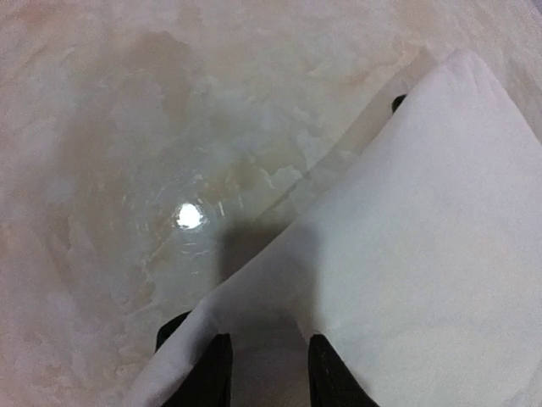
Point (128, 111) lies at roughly 12 centimetres from the camera.
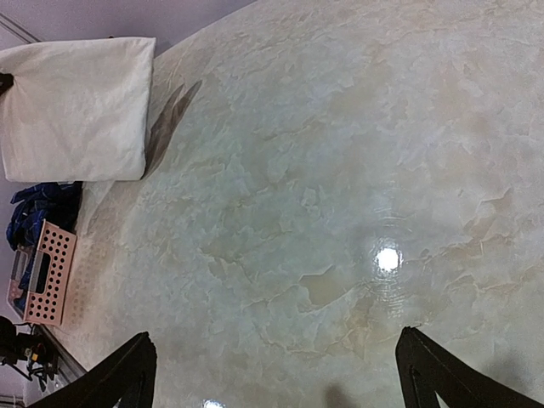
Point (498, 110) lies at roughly 18 centimetres from the camera.
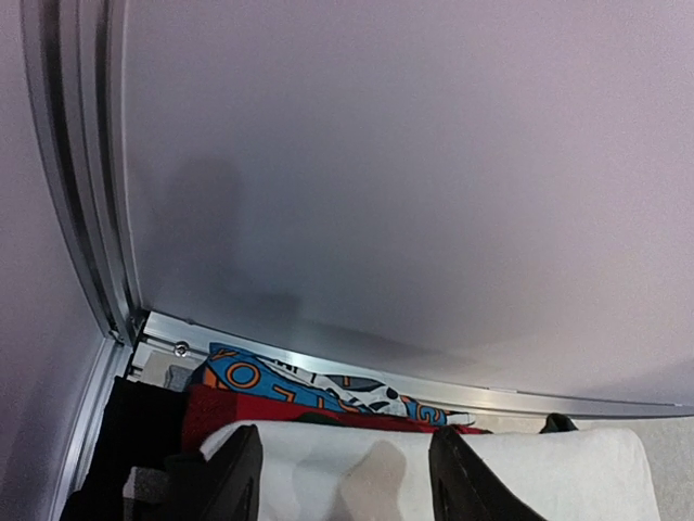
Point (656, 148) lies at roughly 13 centimetres from the camera.
